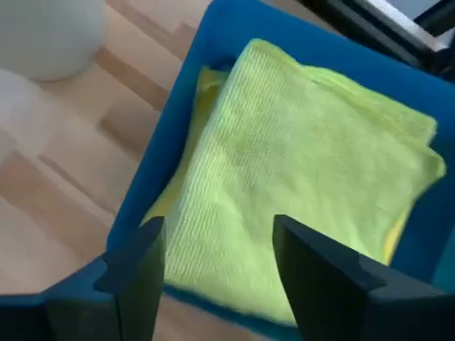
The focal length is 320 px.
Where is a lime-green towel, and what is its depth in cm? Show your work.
Position in the image: (303, 166)
Edges: (239, 312), (343, 76)
Size in pixels = sqrt((343 - 239)**2 + (312 - 76)**2) = 258 px
Physical size ~ 15.2 cm
Distance = focal length * physical size / size in pixels = 320 * 15.2 / 258 = 18.9 cm
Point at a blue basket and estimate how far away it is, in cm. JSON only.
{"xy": [161, 153], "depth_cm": 19.8}
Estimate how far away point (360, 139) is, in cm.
19.3
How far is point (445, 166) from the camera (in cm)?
24.5
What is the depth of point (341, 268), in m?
0.067
